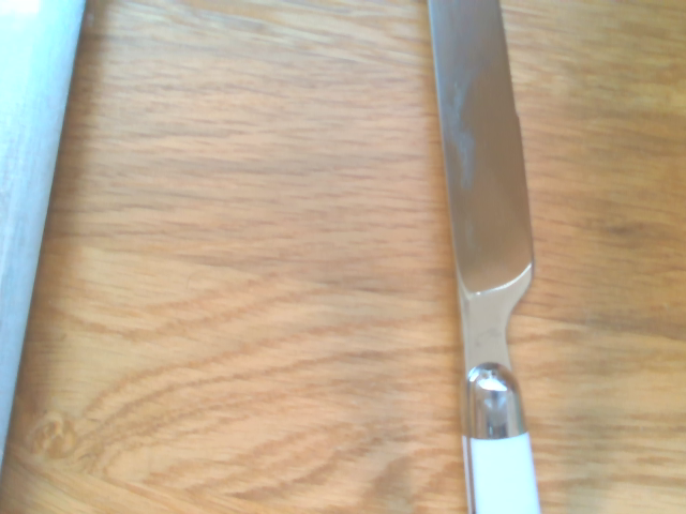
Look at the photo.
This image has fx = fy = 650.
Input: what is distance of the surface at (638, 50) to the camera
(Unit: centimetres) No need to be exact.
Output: 14 centimetres
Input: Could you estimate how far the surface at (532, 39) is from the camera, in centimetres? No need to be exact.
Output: 14 centimetres
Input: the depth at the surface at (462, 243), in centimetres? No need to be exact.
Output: 14 centimetres
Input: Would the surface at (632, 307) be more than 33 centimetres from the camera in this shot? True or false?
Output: False
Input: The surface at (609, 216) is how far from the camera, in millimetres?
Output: 140 millimetres
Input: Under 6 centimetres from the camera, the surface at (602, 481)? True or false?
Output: False
